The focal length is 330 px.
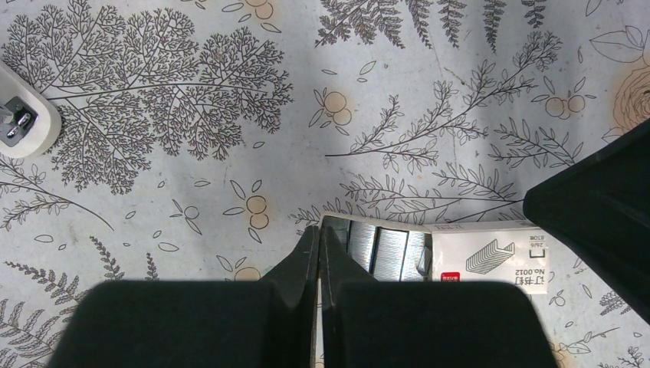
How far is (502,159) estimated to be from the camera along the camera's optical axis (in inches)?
6.23

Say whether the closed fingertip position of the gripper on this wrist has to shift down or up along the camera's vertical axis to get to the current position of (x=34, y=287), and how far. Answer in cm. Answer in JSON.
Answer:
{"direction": "down", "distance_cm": 3.1}

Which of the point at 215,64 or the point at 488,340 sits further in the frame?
the point at 215,64

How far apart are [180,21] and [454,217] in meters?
0.158

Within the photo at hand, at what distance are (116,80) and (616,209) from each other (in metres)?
0.207

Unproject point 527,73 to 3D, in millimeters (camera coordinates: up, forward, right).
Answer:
(54, 155, 95)

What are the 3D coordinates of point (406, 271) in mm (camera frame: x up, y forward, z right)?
(-38, 149, 36)

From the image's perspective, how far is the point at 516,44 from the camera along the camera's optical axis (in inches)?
6.03

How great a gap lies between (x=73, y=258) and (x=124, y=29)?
0.112 meters

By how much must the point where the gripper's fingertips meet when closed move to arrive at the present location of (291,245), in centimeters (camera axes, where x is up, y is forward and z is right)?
(-1.0, 1.1, -1.5)

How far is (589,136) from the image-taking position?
158 mm

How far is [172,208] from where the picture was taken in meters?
0.158

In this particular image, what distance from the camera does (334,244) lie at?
0.380 ft

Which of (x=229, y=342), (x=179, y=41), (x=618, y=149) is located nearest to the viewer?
(x=229, y=342)

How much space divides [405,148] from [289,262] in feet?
0.285

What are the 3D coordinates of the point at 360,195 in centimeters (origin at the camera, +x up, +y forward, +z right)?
(-0.4, 15.9, 1.6)

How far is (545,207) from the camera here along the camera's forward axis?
0.136 meters

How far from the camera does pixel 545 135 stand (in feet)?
0.517

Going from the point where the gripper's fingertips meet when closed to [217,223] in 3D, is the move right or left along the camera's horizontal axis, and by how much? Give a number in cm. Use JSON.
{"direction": "left", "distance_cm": 5.1}

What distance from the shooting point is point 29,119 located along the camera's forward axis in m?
0.143

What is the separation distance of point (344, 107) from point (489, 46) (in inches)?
2.90

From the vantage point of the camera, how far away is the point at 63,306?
0.162m

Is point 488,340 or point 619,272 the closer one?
point 488,340

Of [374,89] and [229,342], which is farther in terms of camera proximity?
[374,89]

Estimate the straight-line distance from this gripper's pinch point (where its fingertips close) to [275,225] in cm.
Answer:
2.5

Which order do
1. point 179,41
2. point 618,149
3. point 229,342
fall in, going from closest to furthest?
point 229,342, point 618,149, point 179,41

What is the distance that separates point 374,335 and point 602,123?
0.186 metres
